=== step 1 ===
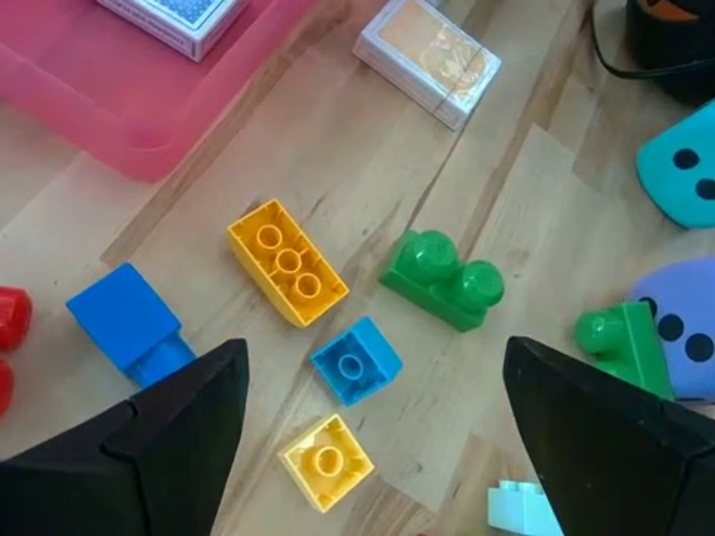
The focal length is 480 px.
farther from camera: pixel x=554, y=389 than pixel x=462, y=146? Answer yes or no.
no

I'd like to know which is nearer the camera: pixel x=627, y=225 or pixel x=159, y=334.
pixel x=159, y=334

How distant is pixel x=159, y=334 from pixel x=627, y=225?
34.3cm

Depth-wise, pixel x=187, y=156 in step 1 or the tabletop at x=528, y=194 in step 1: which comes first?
pixel x=187, y=156 in step 1

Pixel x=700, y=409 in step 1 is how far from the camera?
34.0cm

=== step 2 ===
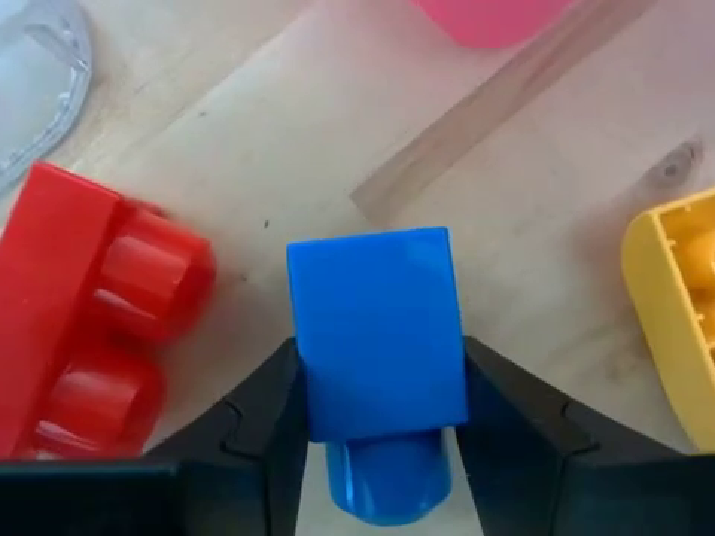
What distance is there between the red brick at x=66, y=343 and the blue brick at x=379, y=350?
6.3cm

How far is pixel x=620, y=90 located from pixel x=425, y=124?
5.0cm

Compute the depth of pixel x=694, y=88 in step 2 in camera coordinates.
12.4cm

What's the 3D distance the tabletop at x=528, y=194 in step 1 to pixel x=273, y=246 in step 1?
19.6cm

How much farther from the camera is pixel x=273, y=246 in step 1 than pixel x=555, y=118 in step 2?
13.2cm

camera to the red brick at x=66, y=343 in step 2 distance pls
9.5cm

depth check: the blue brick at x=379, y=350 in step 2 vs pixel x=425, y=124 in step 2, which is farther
pixel x=425, y=124 in step 2

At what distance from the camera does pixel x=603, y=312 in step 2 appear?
12.3cm

